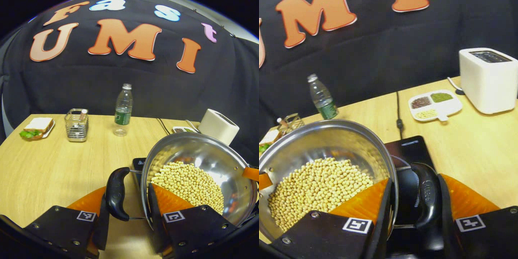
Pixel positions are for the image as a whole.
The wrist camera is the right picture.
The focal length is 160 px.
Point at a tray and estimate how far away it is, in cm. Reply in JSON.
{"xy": [435, 105], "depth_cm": 49.0}
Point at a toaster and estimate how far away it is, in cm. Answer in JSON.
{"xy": [490, 79], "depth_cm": 32.8}
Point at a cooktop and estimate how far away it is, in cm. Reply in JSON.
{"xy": [410, 152], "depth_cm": 30.1}
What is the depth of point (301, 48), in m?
0.57
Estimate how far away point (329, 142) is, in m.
0.23
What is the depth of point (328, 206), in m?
0.16
